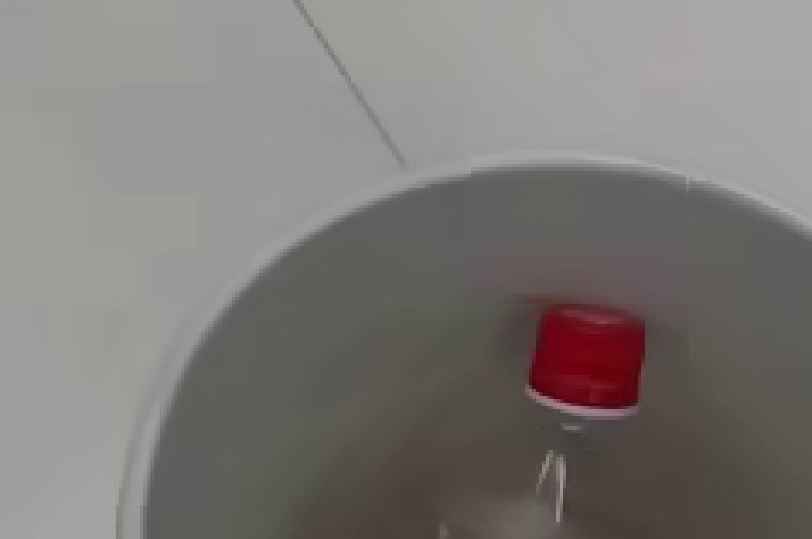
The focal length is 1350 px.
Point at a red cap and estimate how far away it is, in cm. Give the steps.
Position in the image: (571, 353)
Opposite edges: (537, 350), (641, 367)
Span in the image = √((641 − 537)² + (367 − 350)²) = 105 px
Physical span ≈ 3.0 cm
Distance from the camera = focal length × physical span / span in the image = 1350 × 3.0 / 105 = 38.6 cm
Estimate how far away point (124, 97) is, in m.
0.691
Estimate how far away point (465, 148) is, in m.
0.666
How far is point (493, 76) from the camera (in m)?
0.695
